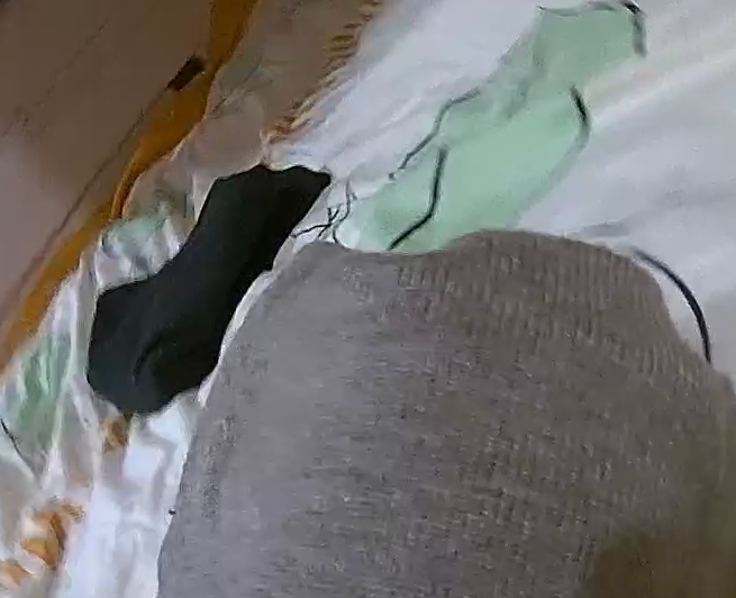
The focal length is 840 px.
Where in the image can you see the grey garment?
(462, 515)

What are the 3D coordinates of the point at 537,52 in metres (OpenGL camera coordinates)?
(0.100, 0.154, -0.495)

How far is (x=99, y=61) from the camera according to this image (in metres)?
1.293

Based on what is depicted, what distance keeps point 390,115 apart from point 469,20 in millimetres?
97

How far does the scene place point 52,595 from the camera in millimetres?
589

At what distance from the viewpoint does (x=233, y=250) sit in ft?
2.110

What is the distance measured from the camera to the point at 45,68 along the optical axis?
4.102ft

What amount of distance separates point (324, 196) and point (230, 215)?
0.250 feet

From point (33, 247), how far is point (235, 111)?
397 mm

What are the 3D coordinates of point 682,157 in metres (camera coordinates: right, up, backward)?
(0.104, 0.051, -0.267)

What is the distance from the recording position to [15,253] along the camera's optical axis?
1.166m

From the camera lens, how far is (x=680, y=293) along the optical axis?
0.711 feet

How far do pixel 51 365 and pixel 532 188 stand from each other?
0.690m

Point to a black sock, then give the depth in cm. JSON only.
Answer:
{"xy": [192, 290], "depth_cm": 64.3}

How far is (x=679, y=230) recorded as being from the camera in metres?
0.241

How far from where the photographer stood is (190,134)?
1172 mm
